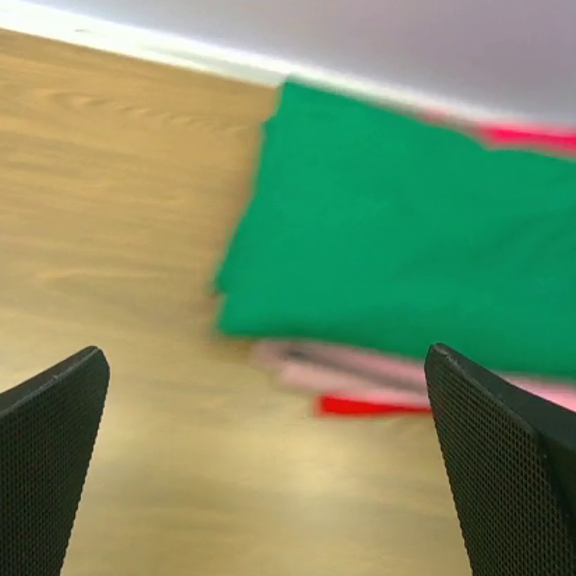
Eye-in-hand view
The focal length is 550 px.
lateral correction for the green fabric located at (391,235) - right by 8 centimetres
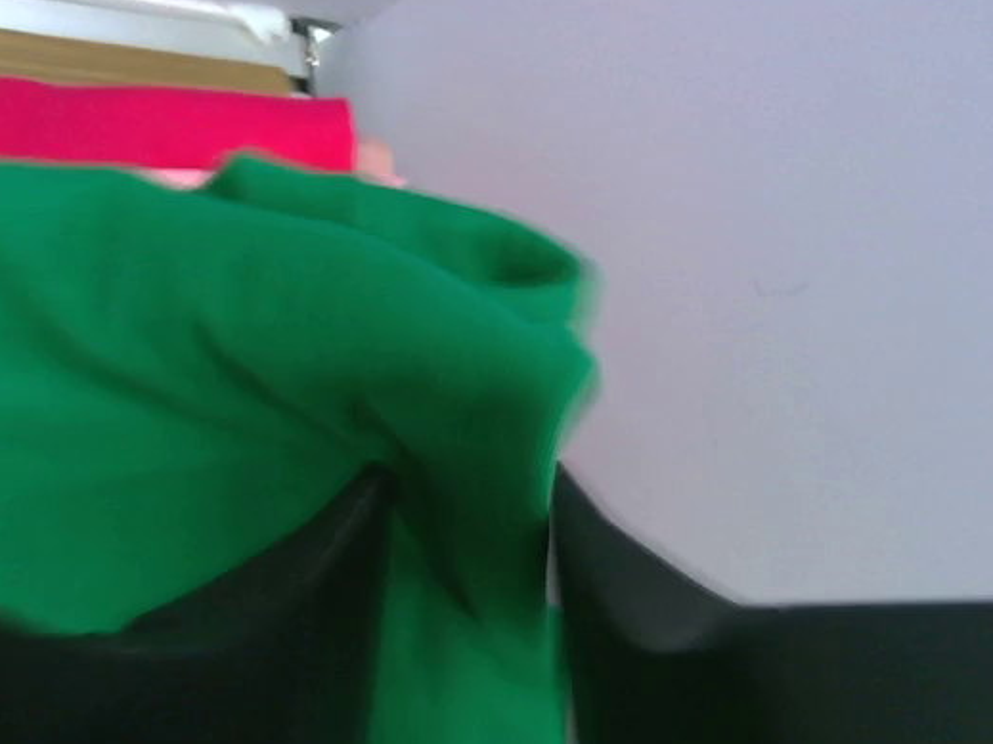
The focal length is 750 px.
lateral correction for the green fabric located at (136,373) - left by 7 centimetres
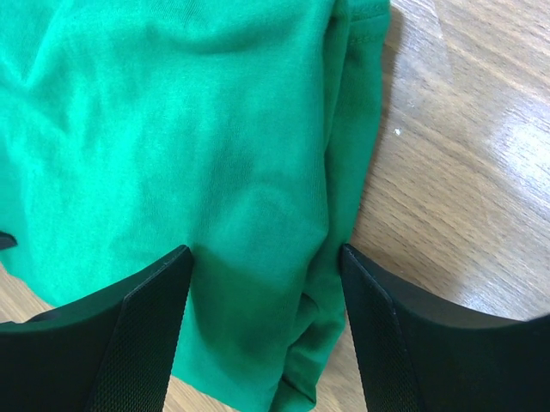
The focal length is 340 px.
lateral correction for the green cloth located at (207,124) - left by 2 centimetres
